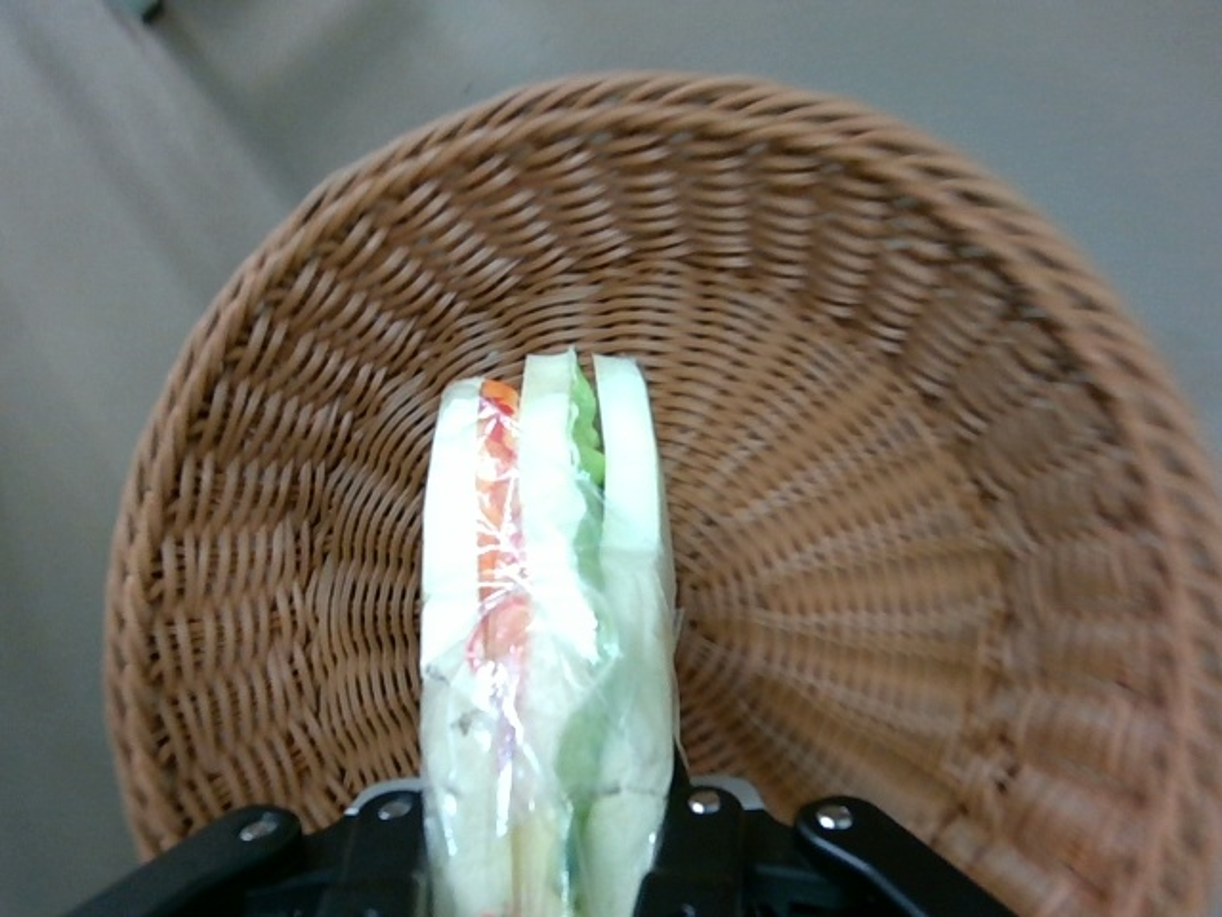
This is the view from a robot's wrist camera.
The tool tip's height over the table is 8.2cm.
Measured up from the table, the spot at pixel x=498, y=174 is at 4.7cm.
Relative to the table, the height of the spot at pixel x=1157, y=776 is 5.5cm.
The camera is 24.5cm above the table.
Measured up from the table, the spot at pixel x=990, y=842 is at 2.7cm.
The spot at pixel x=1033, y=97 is 0.0cm above the table.
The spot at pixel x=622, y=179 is 4.2cm above the table.
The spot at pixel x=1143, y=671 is 4.9cm above the table.
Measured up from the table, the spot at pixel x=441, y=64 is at 0.0cm.
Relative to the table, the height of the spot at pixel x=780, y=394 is 1.6cm.
